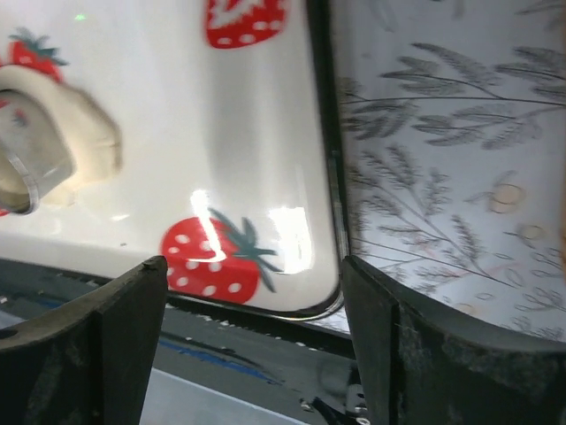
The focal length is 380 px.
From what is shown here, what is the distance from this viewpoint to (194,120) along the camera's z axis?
0.168m

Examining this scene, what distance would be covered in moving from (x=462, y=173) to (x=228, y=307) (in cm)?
16.5

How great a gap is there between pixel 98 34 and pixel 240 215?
0.337 feet

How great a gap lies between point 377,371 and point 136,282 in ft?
0.241

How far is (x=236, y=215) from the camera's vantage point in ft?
0.642

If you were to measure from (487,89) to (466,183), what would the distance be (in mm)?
36

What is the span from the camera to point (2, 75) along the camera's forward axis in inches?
7.37

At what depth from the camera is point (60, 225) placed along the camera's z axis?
0.865ft

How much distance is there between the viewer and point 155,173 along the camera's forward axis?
0.647 ft

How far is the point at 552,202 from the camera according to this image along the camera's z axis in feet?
0.471

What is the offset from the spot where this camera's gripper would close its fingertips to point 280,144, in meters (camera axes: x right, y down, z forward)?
(0.010, -0.048, 0.013)

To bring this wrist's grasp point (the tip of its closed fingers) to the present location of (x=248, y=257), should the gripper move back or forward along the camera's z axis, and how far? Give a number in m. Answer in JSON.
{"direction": "forward", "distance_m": 0.066}

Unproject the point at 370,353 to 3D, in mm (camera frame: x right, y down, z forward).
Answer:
(26, 41, 114)

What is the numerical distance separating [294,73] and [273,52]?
10 mm

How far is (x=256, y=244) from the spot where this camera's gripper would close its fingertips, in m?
0.057

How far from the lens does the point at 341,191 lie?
17.0 centimetres

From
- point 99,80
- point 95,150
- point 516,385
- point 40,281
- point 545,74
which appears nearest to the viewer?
point 516,385

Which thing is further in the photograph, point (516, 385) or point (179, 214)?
point (179, 214)

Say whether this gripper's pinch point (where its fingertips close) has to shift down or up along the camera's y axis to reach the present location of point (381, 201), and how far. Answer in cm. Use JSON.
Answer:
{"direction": "up", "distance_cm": 2.5}

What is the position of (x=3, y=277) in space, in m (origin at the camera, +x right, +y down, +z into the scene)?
(-0.291, 0.067, 0.373)

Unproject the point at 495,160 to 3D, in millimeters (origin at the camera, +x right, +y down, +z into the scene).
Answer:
(75, -18, 140)

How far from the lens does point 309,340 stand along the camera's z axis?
254 millimetres

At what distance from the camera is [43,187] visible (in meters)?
0.191

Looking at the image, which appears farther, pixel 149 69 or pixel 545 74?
pixel 149 69

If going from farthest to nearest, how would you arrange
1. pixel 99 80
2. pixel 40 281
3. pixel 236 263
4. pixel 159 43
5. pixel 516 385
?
1. pixel 40 281
2. pixel 236 263
3. pixel 99 80
4. pixel 159 43
5. pixel 516 385

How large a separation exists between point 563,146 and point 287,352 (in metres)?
0.205

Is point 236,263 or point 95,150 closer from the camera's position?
point 95,150
